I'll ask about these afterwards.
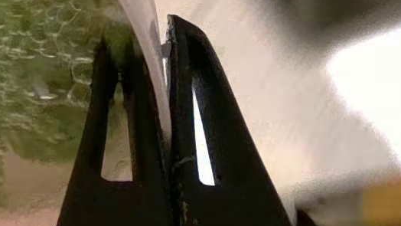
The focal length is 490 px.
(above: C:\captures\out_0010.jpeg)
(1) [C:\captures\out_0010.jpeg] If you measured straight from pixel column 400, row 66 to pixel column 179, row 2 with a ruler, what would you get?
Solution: 125 mm.
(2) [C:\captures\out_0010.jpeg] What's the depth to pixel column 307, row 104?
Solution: 320 mm.
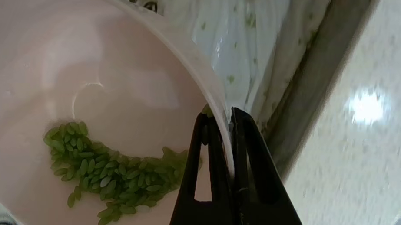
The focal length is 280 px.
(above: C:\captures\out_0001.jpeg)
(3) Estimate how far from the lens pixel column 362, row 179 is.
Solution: 238 mm.
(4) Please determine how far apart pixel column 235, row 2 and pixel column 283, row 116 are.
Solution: 194 mm.
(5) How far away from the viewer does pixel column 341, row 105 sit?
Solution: 229 mm.
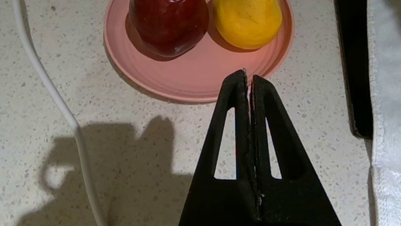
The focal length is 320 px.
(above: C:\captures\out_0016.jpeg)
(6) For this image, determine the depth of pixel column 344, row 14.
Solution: 367 mm.
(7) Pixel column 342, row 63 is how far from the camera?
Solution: 342 mm.
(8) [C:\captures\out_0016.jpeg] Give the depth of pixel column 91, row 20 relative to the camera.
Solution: 359 mm.
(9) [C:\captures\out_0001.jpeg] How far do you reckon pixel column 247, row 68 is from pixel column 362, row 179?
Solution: 264 mm.
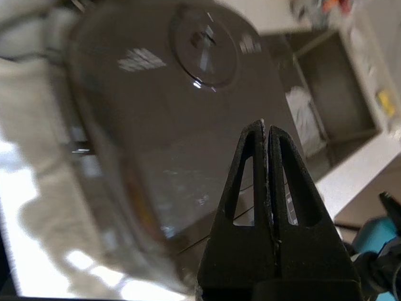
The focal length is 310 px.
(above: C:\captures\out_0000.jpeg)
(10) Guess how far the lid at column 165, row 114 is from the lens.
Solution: 304 mm.
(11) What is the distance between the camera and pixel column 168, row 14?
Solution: 328 mm.
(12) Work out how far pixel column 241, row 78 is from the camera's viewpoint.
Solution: 357 mm.
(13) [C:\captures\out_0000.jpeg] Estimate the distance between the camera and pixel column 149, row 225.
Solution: 288 mm.
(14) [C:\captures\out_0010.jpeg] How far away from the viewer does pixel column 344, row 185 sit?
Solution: 356 mm.
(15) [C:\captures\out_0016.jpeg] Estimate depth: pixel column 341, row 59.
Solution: 344 mm.
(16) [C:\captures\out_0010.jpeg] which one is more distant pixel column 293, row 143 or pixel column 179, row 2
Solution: Pixel column 293, row 143.
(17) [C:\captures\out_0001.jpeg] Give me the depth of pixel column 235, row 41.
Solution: 455 mm.
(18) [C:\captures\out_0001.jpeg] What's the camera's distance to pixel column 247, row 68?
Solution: 460 mm.
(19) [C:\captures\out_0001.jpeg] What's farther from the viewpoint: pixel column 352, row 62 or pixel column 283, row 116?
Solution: Pixel column 283, row 116.
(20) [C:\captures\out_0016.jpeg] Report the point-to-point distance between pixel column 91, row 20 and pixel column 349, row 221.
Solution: 326 mm.
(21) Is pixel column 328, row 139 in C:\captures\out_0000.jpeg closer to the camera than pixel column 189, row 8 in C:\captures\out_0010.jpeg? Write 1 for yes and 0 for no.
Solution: 0
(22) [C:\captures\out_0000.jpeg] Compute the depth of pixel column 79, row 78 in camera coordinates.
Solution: 297 mm.
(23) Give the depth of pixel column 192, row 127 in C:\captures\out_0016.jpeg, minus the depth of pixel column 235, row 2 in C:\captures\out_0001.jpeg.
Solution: -138 mm.
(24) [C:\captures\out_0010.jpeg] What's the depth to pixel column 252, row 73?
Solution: 311 mm.
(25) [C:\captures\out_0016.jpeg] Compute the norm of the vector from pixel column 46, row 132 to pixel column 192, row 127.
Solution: 133 mm.
